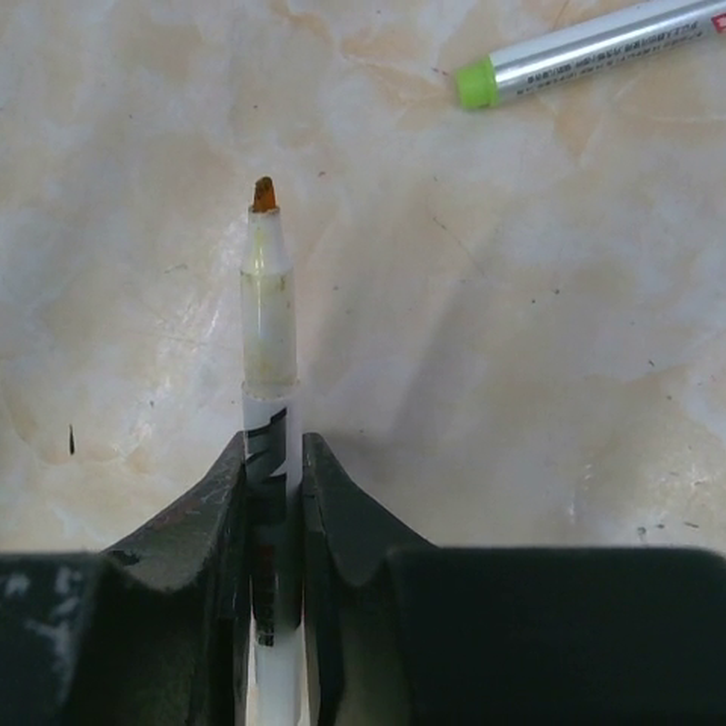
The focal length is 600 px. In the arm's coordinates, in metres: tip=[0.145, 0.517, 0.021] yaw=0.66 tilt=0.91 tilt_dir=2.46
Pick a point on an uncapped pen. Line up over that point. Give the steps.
Uncapped pen: pixel (268, 324)
Where the gripper would land: (287, 445)
Offset right in the image ~ 0.011 m, after correcting for the viewing angle (in raw pixels, the point is left of the landing spot)
Offset up in the image ~ 0.028 m
Image right, in the arm's axes = (cos(yaw), sin(yaw)) = (cos(0.66), sin(0.66)) = (0.790, 0.613)
Image up, in the arm's axes = (-sin(yaw), cos(yaw)) = (-0.613, 0.790)
Move = offset right * image right + offset up * image up = 0.011 * (0.790, 0.613) + 0.028 * (-0.613, 0.790) = (-0.008, 0.029) m
Target = tip + move = (0.145, 0.517) + (-0.008, 0.029) = (0.137, 0.546) m
Distance to move = sqrt((-0.008)**2 + 0.029**2) = 0.030 m
Already lined up (within 0.02 m)? 0.030 >= 0.02, so no
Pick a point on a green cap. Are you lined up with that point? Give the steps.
Green cap: pixel (474, 83)
Where the gripper would land: (287, 445)
Offset right in the image ~ 0.046 m
Offset up in the image ~ 0.083 m
Image right, in the arm's axes = (cos(yaw), sin(yaw)) = (cos(0.66), sin(0.66)) = (0.790, 0.613)
Image up, in the arm's axes = (-sin(yaw), cos(yaw)) = (-0.613, 0.790)
Move = offset right * image right + offset up * image up = 0.046 * (0.790, 0.613) + 0.083 * (-0.613, 0.790) = (-0.015, 0.094) m
Target = tip + move = (0.145, 0.517) + (-0.015, 0.094) = (0.130, 0.611) m
Distance to move = sqrt((-0.015)**2 + 0.094**2) = 0.095 m
Lined up (within 0.02 m)? 0.095 >= 0.02, so no
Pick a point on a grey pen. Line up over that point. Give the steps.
Grey pen: pixel (629, 34)
Where the gripper would land: (287, 445)
Offset right in the image ~ 0.076 m
Offset up in the image ~ 0.090 m
Image right, in the arm's axes = (cos(yaw), sin(yaw)) = (cos(0.66), sin(0.66)) = (0.790, 0.613)
Image up, in the arm's axes = (-sin(yaw), cos(yaw)) = (-0.613, 0.790)
Move = offset right * image right + offset up * image up = 0.076 * (0.790, 0.613) + 0.090 * (-0.613, 0.790) = (0.005, 0.118) m
Target = tip + move = (0.145, 0.517) + (0.005, 0.118) = (0.150, 0.635) m
Distance to move = sqrt(0.005**2 + 0.118**2) = 0.118 m
Already lined up (within 0.02 m)? 0.118 >= 0.02, so no
